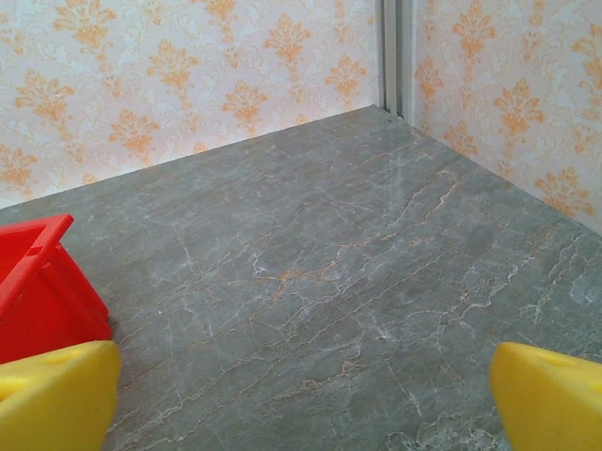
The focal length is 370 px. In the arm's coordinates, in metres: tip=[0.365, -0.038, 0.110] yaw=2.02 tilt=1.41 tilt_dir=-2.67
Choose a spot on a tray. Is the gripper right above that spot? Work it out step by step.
Tray: at (38, 282)
Spot straight below the gripper: below the image
Error right in the image ≈ -0.139 m
Error up in the image ≈ 0.076 m
Image right, in the arm's axes = (cos(yaw), sin(yaw)) = (cos(2.02), sin(2.02)) = (-0.434, 0.901)
Image up, in the arm's axes = (-sin(yaw), cos(yaw)) = (-0.901, -0.434)
Move = error right × image right + error up × image up = -0.139 × (-0.434, 0.901) + 0.076 × (-0.901, -0.434) = (-0.008, -0.158) m
New position = tip + move = (0.365, -0.038) + (-0.008, -0.158) = (0.357, -0.196) m
Length of the move = √((-0.008)² + (-0.158)²) = 0.158 m
Lined up (within 0.02 m)? 0.158 ≥ 0.02, so no
